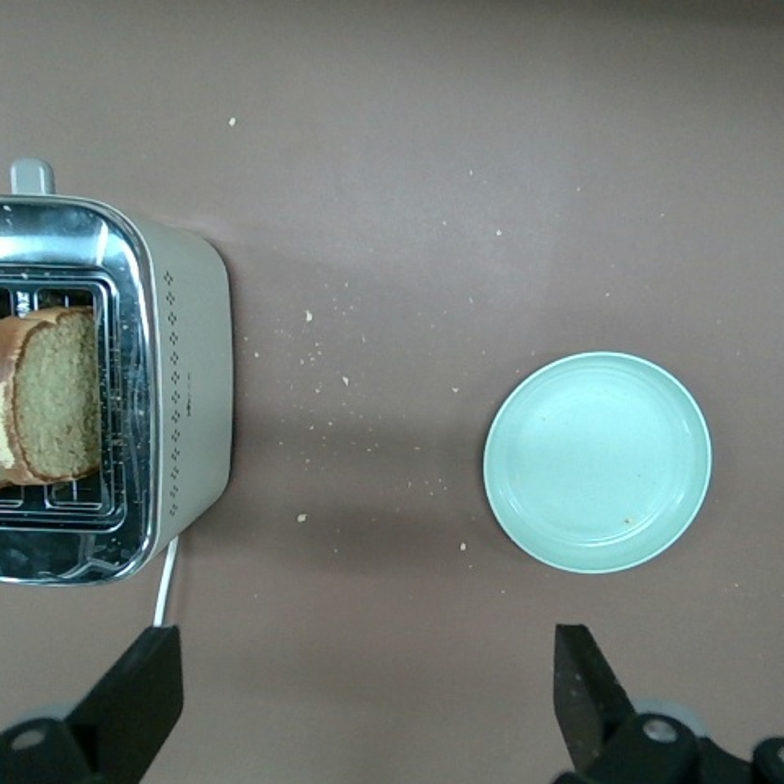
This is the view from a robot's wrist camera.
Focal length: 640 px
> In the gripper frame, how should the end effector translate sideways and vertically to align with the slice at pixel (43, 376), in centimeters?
left 20.2 centimeters, then up 5.7 centimeters
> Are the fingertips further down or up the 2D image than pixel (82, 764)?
up
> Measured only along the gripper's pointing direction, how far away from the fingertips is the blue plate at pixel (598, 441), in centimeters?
approximately 40.6 centimeters
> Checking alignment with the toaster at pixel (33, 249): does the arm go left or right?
left
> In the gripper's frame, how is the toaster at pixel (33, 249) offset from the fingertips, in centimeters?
left 21.7 centimeters, then up 13.3 centimeters, then forward 22.6 centimeters
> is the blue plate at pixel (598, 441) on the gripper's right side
yes
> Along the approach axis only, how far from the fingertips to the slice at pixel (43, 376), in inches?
approximately 8.1 inches
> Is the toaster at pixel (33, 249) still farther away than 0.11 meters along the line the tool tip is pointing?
yes
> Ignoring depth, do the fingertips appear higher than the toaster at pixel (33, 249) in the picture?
no
